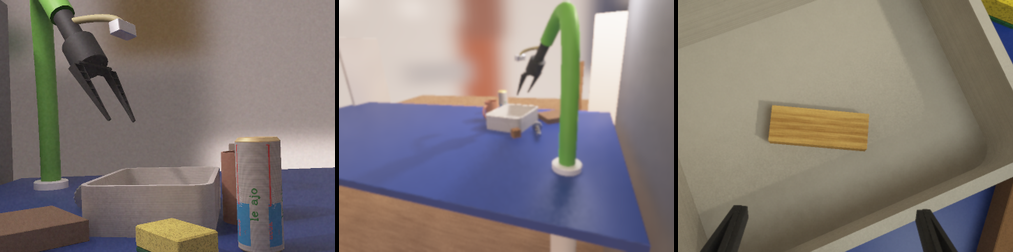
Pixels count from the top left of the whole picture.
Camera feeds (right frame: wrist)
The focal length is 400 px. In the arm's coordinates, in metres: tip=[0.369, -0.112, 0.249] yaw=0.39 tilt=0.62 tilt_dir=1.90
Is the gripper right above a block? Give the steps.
Block: pixel (818, 128)
Spot straight below the gripper: (823, 205)
Gap right in the image ≈ -0.005 m
Gap up in the image ≈ 0.056 m
Image right, in the arm's axes = (cos(yaw), sin(yaw)) = (cos(0.39), sin(0.39)) = (0.925, 0.380)
Image up, in the arm's axes = (-sin(yaw), cos(yaw)) = (-0.380, 0.925)
Move = gap right * image right + gap up * image up = -0.005 * (0.925, 0.380) + 0.056 * (-0.380, 0.925) = (-0.026, 0.050) m
New position = tip + move = (0.369, -0.112) + (-0.026, 0.050) = (0.343, -0.062) m
Distance to move = sqrt((-0.026)^2 + 0.050^2) = 0.056 m
Lined up (within 0.02 m)? 0.056 >= 0.02, so no
